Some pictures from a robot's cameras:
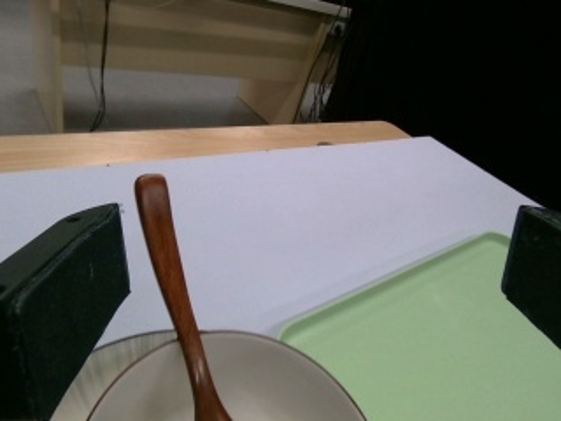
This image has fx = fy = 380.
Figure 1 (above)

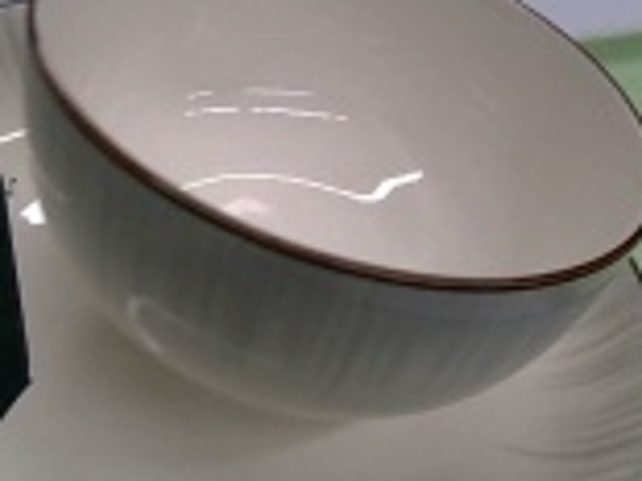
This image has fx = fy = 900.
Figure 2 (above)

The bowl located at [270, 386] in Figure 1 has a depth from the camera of 18.0 centimetres.
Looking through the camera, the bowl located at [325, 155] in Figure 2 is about 20.8 centimetres away.
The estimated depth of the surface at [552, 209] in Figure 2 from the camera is 18.4 centimetres.
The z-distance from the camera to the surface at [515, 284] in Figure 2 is 12.7 centimetres.
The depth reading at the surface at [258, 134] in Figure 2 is 20.6 centimetres.
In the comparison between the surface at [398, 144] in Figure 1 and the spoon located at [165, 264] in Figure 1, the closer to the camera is the spoon located at [165, 264] in Figure 1.
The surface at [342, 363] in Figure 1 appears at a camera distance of 26.8 centimetres.
